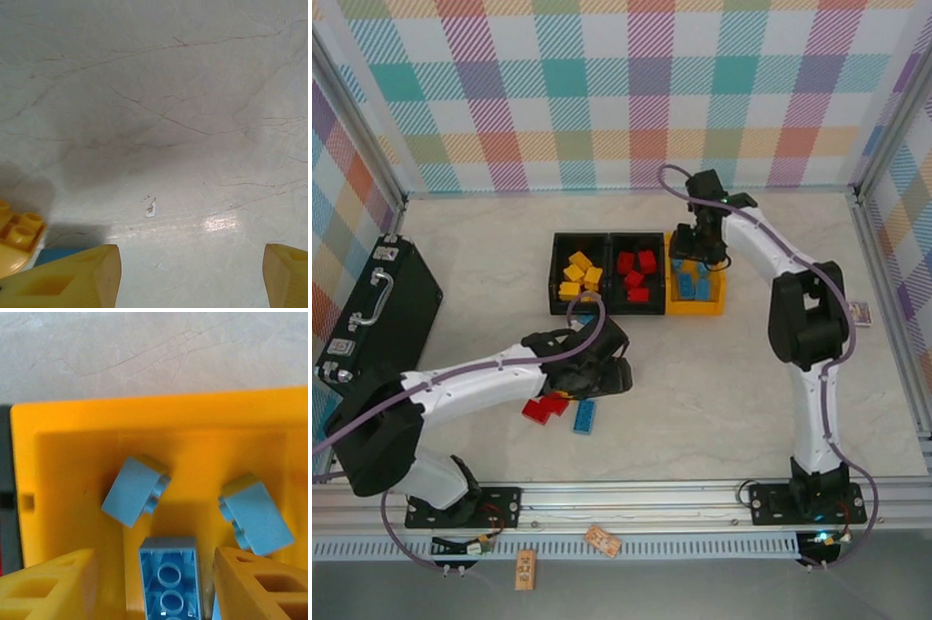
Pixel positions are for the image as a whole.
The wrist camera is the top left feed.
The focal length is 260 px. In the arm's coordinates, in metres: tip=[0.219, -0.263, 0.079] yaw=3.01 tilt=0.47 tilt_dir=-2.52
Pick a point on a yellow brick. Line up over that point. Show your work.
Yellow brick: pixel (13, 226)
Going straight down, the gripper lands at: (154, 208)
Gap right in the image ≈ -0.065 m
Gap up in the image ≈ 0.003 m
Image right, in the arm's axes = (cos(yaw), sin(yaw)) = (cos(3.01), sin(3.01)) = (-0.991, 0.131)
Image up, in the arm's axes = (-sin(yaw), cos(yaw)) = (-0.131, -0.991)
Move = gap right × image right + gap up × image up = -0.065 × (-0.991, 0.131) + 0.003 × (-0.131, -0.991) = (0.064, -0.011) m
Target = tip + move = (0.219, -0.263) + (0.064, -0.011) = (0.283, -0.274) m
Distance to move = √(0.064² + (-0.011)²) = 0.065 m
Lined up before the move (within 0.02 m)? 0.065 ≥ 0.02, so no
